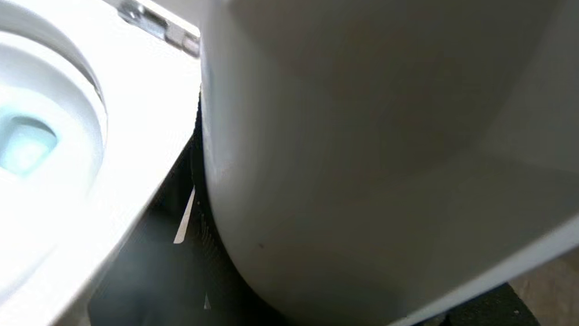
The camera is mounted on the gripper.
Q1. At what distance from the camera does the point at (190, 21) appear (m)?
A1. about 0.369 m

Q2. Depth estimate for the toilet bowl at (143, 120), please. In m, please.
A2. about 0.380 m

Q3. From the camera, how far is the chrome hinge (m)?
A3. about 0.380 m

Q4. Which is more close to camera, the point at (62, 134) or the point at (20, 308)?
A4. the point at (20, 308)

